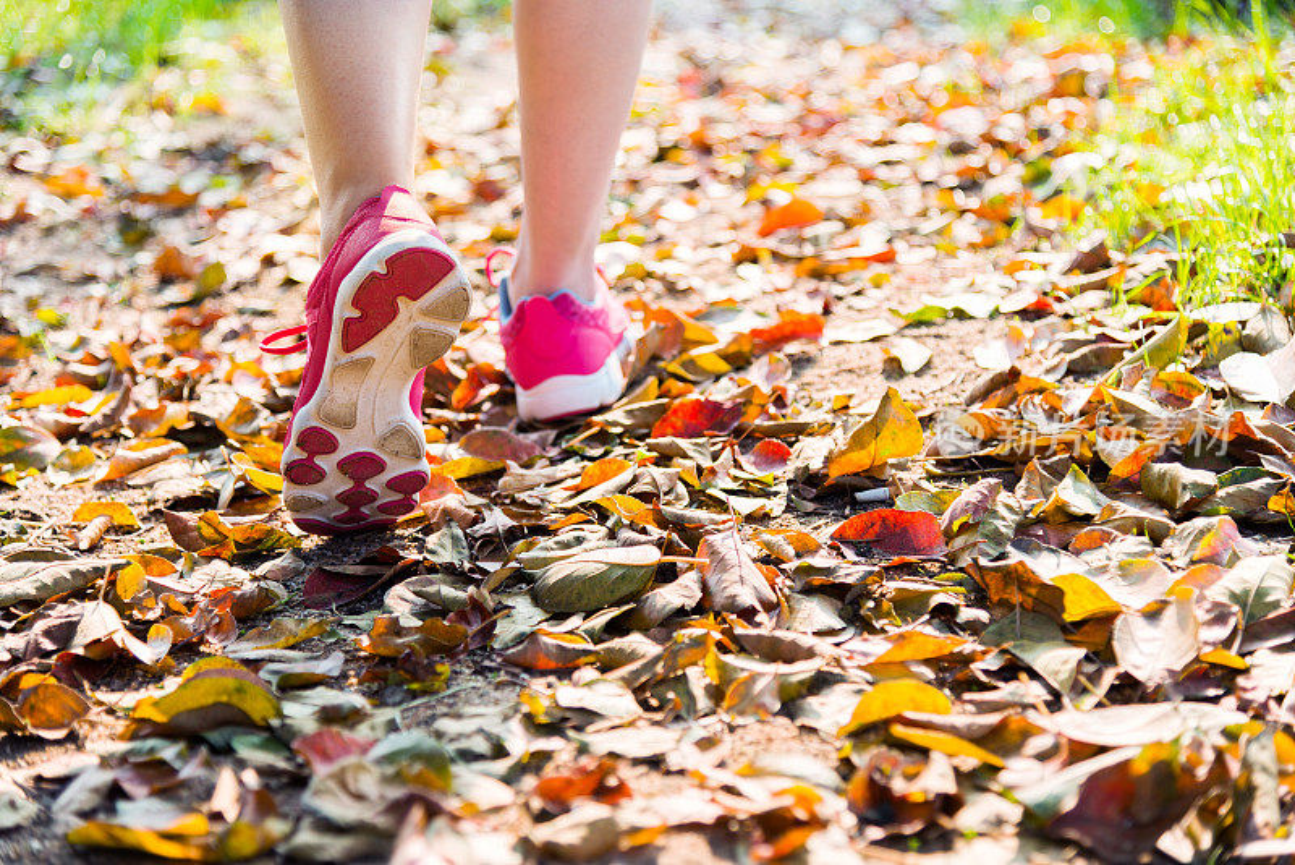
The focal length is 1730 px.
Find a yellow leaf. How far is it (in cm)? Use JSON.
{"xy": [211, 698], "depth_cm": 98.4}
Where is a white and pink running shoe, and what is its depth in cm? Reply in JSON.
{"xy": [368, 368], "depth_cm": 114.2}
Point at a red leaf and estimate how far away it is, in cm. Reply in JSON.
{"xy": [894, 532], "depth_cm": 114.8}
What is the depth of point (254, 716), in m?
0.99
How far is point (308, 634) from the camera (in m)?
1.08
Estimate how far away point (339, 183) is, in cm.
115.2
